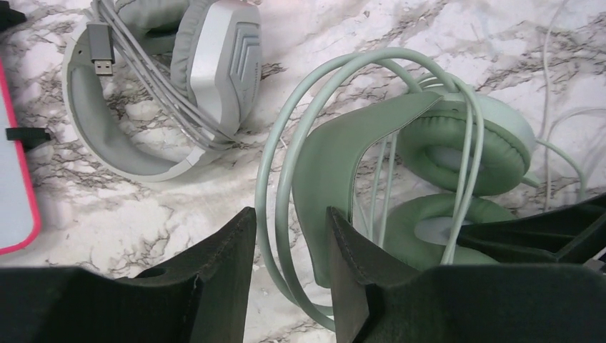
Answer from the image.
Q1. If the next step is backing off from the USB plug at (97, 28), which way, left or right in the camera image, should the gripper head?
A1. right

Q2. Suppose the mint-green headset is rotated so it points at the USB plug. Does it then point left or right in the camera's view?
A2. left

Q3. If the image were flipped top to bottom before planning, on which side, right or left, would the mint-green headset appear?
A3. right

Q4. Trimming the image upward from its lower edge, which of the USB plug or the mint-green headset is the last to be trimmed off?
A4. the USB plug

